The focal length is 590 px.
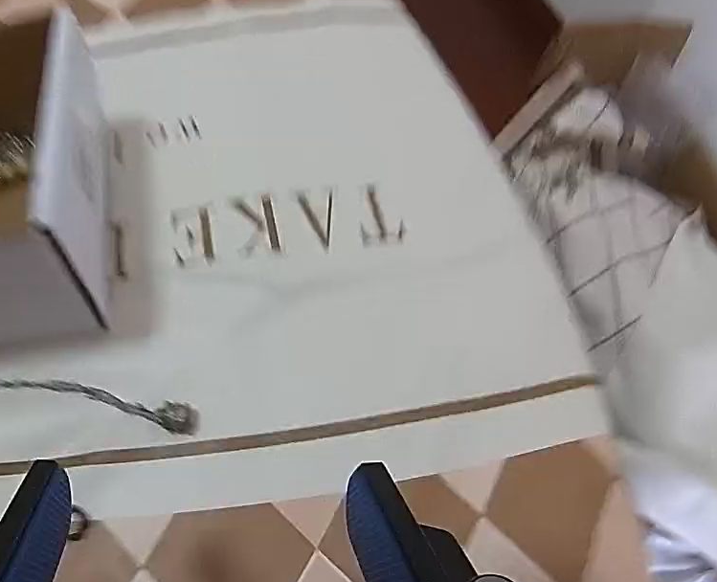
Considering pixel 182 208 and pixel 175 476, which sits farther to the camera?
pixel 182 208

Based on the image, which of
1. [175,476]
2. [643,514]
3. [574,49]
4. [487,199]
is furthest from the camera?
[574,49]

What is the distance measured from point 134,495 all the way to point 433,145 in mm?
201

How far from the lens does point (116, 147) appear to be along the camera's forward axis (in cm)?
25.5

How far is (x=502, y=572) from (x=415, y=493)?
4.4cm

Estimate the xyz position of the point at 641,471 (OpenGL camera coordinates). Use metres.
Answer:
(0.279, -0.160, -0.499)

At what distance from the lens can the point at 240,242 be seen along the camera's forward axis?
23.7cm

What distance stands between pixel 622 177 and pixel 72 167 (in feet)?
2.19

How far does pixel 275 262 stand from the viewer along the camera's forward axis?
0.769 feet

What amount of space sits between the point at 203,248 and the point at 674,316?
495mm

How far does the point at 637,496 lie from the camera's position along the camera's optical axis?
50.4 centimetres

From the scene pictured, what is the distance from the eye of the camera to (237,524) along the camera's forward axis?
0.19 m

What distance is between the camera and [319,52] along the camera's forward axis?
29.9 centimetres

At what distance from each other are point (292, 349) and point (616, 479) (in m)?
0.14

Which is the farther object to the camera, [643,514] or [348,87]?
[643,514]

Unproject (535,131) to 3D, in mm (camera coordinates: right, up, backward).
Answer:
(202, 173, -618)

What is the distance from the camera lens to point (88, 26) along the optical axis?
29.8 centimetres

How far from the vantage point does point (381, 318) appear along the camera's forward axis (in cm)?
22.9

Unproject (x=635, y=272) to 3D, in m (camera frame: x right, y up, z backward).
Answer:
(0.286, 0.022, -0.557)

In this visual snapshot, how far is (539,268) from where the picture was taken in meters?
0.25

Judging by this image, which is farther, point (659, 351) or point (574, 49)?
point (574, 49)

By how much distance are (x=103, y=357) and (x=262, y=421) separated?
0.215 feet

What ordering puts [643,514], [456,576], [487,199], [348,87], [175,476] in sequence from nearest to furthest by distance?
1. [456,576]
2. [175,476]
3. [487,199]
4. [348,87]
5. [643,514]
